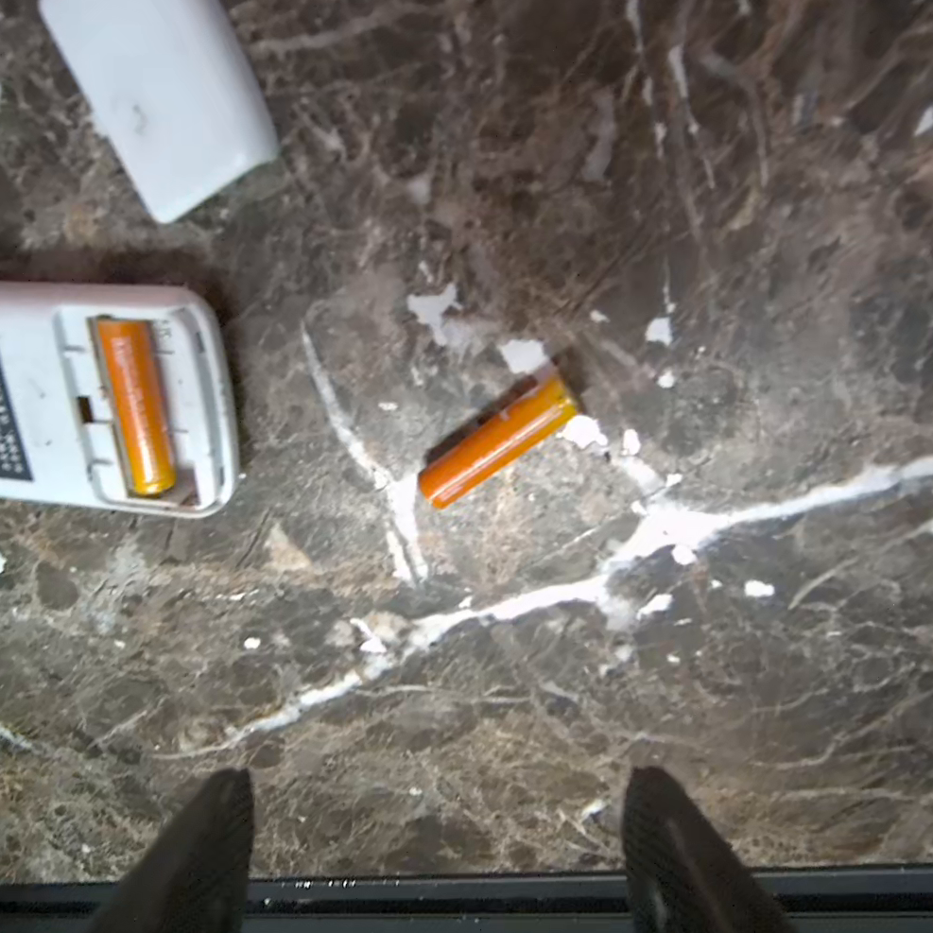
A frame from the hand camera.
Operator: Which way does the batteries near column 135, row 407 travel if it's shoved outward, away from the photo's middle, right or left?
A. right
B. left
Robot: B.
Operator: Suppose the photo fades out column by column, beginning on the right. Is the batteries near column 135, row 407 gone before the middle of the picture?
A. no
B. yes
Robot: A.
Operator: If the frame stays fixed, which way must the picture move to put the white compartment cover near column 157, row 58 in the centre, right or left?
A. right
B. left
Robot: A.
